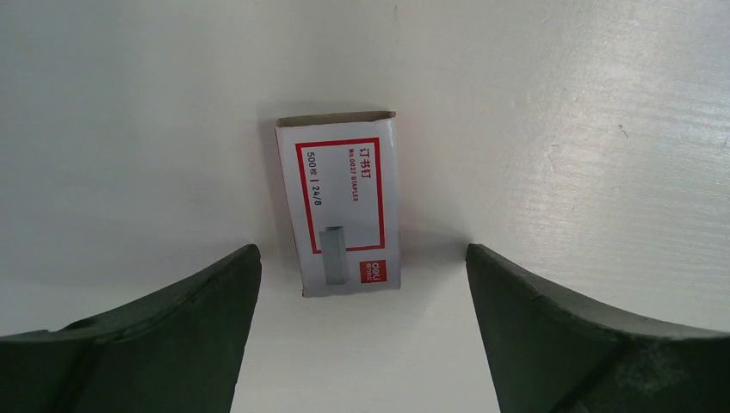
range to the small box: 11.8 cm
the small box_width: 3.7 cm
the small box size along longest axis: 6.8 cm
